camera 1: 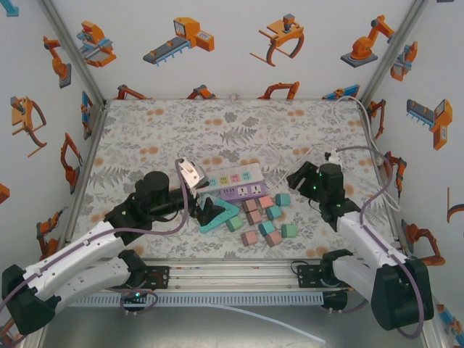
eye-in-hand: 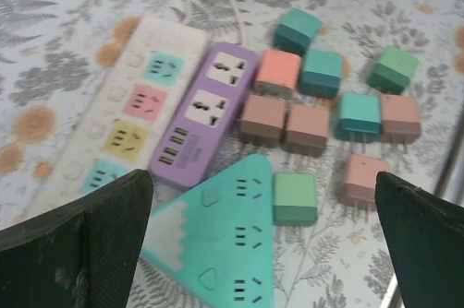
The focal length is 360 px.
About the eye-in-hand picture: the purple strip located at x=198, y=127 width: 0.053 m.
